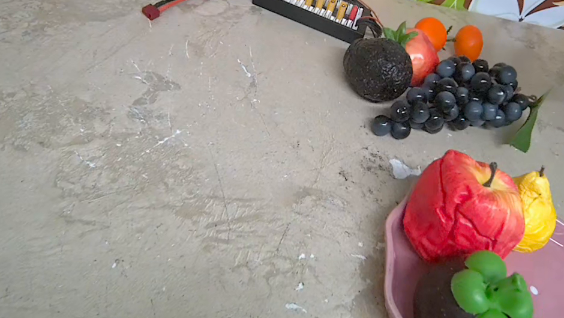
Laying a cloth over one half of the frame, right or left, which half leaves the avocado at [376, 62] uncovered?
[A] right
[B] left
B
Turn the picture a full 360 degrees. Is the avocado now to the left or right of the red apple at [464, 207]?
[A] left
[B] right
A
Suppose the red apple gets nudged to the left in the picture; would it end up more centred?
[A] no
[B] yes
B
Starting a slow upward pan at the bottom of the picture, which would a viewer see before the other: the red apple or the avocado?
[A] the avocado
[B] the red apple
B
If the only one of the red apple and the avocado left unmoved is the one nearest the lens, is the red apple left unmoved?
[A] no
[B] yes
B
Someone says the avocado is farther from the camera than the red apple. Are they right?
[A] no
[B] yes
B
